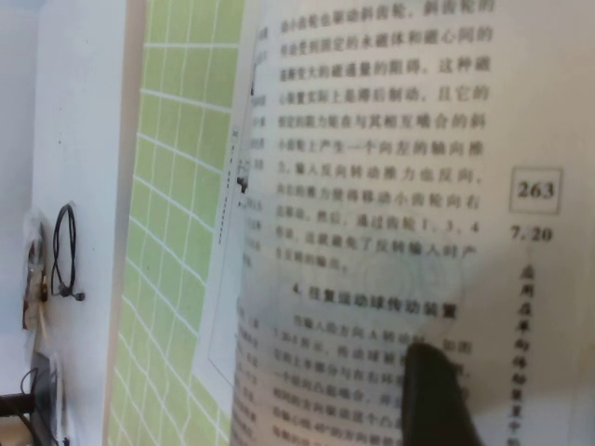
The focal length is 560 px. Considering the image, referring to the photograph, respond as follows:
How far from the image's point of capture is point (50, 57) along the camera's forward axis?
2.870ft

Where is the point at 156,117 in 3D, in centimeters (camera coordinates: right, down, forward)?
(-10.5, -8.9, 42.5)

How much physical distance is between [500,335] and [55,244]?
818mm

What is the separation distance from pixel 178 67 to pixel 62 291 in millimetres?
523

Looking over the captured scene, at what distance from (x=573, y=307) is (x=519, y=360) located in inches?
0.65

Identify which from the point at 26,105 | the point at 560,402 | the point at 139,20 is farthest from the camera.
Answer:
the point at 26,105

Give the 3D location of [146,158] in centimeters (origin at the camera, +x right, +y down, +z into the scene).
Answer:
(-11.8, -6.1, 44.7)

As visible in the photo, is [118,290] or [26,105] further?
[26,105]

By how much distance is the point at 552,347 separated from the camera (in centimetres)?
12.4

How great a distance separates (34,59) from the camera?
951mm

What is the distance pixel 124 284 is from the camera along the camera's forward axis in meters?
0.503

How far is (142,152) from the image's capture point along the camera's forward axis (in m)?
0.455

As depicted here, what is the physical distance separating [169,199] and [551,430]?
0.317m

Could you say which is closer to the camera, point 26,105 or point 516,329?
point 516,329

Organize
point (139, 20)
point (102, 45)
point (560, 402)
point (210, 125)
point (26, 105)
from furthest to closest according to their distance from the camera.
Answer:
point (26, 105)
point (102, 45)
point (139, 20)
point (210, 125)
point (560, 402)

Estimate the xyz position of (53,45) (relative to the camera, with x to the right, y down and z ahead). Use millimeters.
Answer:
(-364, -286, 853)

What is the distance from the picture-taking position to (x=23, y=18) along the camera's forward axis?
0.924 m

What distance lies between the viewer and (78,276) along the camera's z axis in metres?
0.722

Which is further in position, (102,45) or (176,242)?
(102,45)

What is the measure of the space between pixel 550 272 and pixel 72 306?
0.726 m

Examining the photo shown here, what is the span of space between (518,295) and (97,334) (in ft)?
1.927

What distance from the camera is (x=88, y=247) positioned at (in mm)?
678

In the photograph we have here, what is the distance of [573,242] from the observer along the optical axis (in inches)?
4.75
